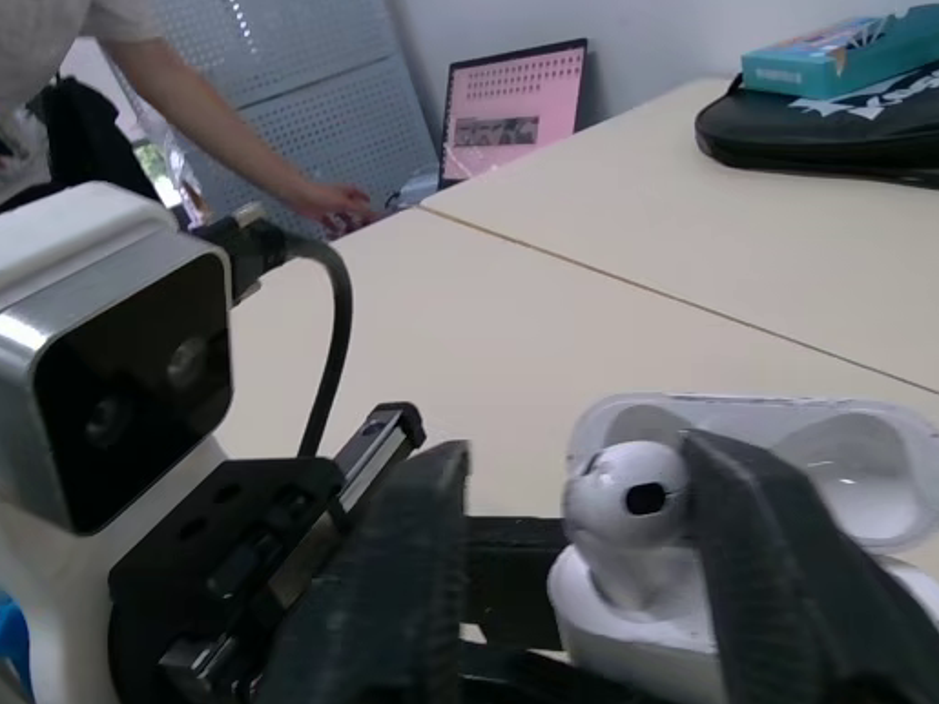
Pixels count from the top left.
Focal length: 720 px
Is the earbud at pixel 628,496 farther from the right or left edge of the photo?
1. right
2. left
2
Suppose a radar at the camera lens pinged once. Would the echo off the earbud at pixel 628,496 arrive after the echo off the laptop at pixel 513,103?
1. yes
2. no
2
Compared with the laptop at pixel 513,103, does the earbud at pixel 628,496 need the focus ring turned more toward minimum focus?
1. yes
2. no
1
